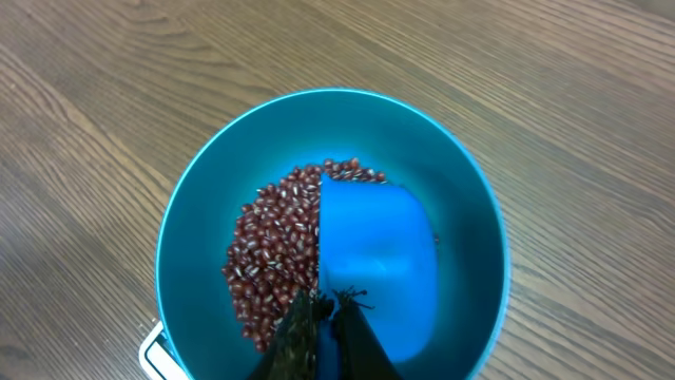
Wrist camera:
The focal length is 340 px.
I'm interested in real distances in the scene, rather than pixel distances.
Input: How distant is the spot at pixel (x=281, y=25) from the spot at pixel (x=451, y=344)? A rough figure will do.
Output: My estimate is 0.30 metres.
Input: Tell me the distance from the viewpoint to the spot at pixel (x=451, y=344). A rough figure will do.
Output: It's about 0.17 metres away.
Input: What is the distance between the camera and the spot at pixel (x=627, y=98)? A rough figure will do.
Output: Maybe 0.28 metres.
